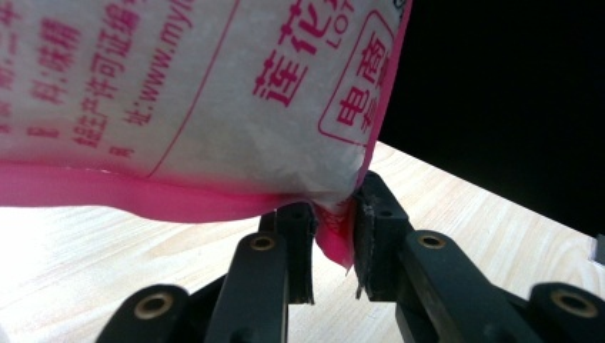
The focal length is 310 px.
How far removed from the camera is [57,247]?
166 mm

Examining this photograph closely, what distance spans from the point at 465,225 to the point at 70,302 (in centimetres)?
25.3

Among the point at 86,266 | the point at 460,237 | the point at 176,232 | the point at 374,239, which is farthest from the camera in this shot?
the point at 460,237

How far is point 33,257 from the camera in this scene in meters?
0.16

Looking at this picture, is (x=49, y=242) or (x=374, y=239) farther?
(x=49, y=242)

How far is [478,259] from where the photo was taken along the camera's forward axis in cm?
20.7

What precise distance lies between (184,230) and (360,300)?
0.366 feet

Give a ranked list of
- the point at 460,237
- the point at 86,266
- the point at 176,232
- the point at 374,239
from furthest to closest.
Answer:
the point at 460,237 → the point at 176,232 → the point at 86,266 → the point at 374,239

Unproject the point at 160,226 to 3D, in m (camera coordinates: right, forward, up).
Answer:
(-0.088, 0.191, -0.034)

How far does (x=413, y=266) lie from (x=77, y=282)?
6.39 inches

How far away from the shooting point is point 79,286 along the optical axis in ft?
0.49

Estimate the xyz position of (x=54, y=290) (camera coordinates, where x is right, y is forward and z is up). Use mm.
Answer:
(-117, 146, -56)

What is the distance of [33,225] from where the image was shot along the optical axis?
0.582ft

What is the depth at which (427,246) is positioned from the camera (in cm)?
6.9

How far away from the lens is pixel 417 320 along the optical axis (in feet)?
0.23

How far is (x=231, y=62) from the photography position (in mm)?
57

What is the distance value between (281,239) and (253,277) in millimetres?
14

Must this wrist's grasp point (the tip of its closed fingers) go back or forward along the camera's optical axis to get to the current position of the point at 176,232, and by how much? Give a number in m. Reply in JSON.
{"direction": "forward", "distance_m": 0.075}

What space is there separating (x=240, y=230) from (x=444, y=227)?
0.490 feet

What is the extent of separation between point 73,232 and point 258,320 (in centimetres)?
17.8

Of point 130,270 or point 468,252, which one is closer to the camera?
point 130,270

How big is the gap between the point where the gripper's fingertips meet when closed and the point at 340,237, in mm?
24

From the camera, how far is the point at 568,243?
0.779 ft

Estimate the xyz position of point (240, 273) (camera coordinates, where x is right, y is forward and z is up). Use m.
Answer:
(-0.012, 0.061, -0.020)

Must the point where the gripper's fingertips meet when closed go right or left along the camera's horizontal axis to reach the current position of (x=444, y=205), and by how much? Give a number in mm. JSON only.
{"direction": "right", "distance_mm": 109}

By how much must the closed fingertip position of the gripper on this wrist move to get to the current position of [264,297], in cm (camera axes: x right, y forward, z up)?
(-1.6, -5.8, -1.5)

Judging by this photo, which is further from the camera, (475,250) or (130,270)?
(475,250)
